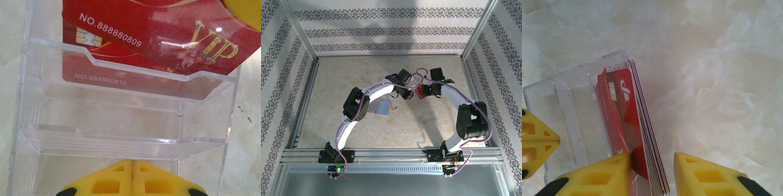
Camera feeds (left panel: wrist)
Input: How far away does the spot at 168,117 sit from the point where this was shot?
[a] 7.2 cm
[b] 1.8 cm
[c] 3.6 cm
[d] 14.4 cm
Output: [d]
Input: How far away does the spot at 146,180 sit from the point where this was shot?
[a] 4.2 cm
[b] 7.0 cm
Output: [b]
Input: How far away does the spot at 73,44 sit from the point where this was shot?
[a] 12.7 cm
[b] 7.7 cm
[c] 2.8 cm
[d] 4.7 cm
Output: [b]
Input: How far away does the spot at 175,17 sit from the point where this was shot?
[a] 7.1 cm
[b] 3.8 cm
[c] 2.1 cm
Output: [a]
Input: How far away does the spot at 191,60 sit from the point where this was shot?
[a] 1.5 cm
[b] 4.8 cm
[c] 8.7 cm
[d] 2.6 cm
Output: [c]
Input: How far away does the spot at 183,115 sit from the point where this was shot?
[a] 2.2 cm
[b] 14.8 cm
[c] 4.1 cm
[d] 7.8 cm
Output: [b]
